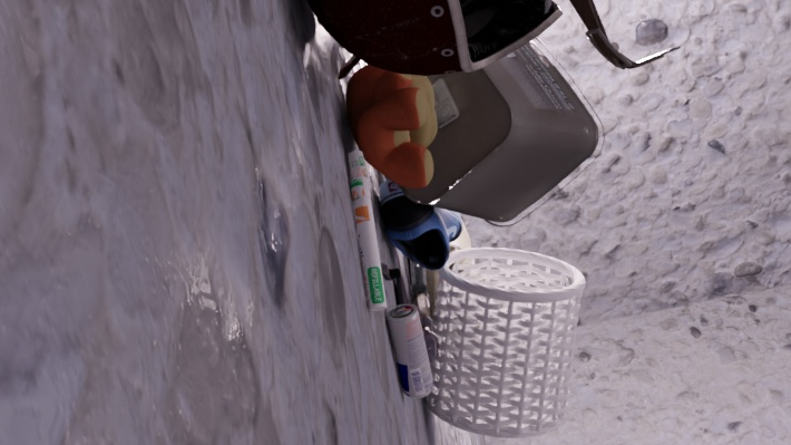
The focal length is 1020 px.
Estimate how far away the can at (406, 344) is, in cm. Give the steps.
Edge pixels: (400, 305), (420, 398)
Physical size across the view ≈ 9.6 cm
Size in pixels = √((420 − 400)² + (398 − 305)²) = 95 px
Distance from the camera = focal length × physical size / size in pixels = 1020 × 9.6 / 95 = 103.1 cm
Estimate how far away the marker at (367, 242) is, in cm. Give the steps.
Edge pixels: (357, 150), (376, 312)
Physical size across the view ≈ 14.6 cm
Size in pixels = √((376 − 357)² + (312 − 150)²) = 163 px
Distance from the camera = focal length × physical size / size in pixels = 1020 × 14.6 / 163 = 91.4 cm
